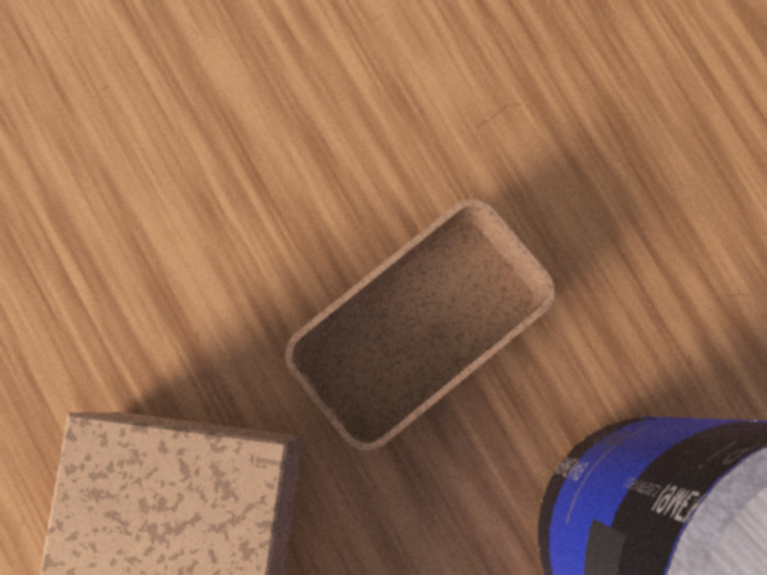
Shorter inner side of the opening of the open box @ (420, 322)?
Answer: 3.4 centimetres
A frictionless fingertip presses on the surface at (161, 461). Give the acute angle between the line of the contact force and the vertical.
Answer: 0°
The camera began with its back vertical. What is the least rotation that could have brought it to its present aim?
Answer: 82°
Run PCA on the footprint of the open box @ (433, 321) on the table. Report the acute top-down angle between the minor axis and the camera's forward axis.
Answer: 39°
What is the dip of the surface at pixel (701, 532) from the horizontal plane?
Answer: 45°
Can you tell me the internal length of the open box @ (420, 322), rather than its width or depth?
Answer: 6.6 centimetres
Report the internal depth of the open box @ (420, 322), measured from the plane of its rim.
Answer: 2.2 centimetres
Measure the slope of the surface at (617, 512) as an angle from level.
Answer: 90°
